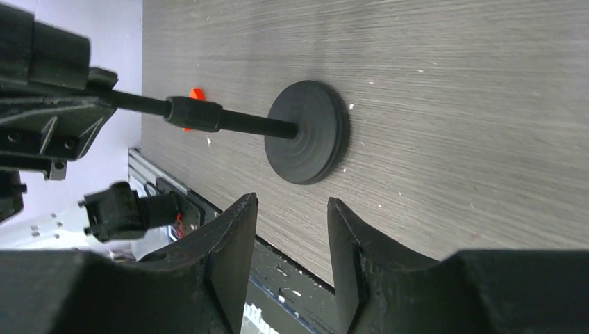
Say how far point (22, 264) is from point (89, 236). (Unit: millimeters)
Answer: 529 millimetres.
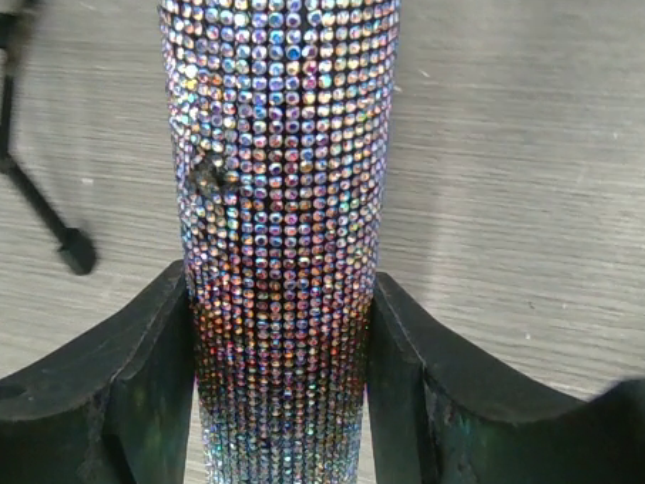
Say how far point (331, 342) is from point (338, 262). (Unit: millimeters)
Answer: 16 millimetres.
